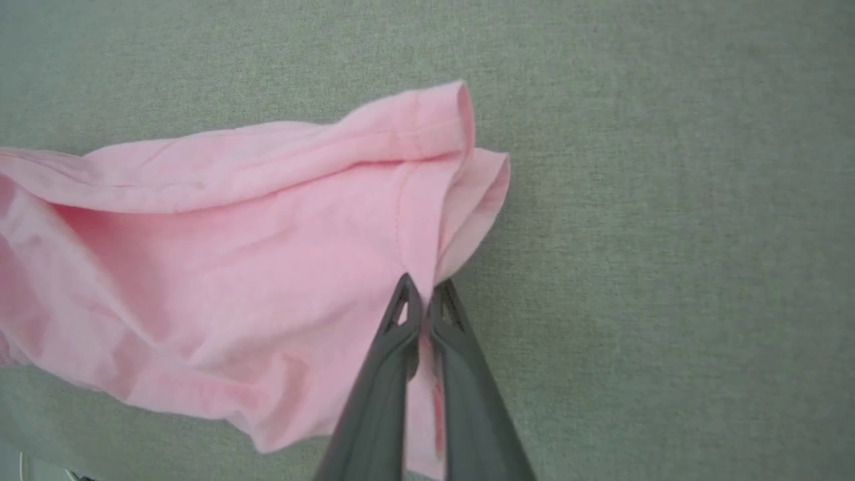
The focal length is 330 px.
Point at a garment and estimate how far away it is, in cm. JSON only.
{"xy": [234, 267], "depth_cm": 15.5}
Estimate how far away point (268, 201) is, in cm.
15.4
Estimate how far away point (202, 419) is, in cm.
16.4
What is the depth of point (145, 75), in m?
0.207
